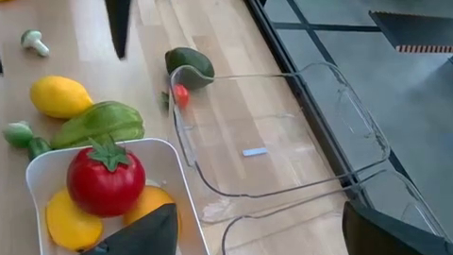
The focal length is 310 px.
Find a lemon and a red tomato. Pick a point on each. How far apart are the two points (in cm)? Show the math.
Lemon: pixel (59, 95), depth ≈ 35.7 cm
Red tomato: pixel (106, 172), depth ≈ 26.2 cm
Difference in the image plane ≈ 12.8 cm
Depth difference = 35.7 - 26.2 = 9.5 cm
Straight-line distance = √(difference in the image plane² + depth difference²) = √(12.8² + 9.5²) = 15.9 cm
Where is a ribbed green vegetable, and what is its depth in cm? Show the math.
Pixel: (111, 119)
Edge pixels: (61, 127), (141, 117)
Size in pixels = √((141 - 61)² + (127 - 117)²) = 81 px
Physical size ≈ 8.8 cm
Depth = focal length × physical size / size in pixels = 310 × 8.8 / 81 = 33.7 cm
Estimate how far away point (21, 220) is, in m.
0.317
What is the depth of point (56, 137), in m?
0.339
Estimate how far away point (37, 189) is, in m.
0.285
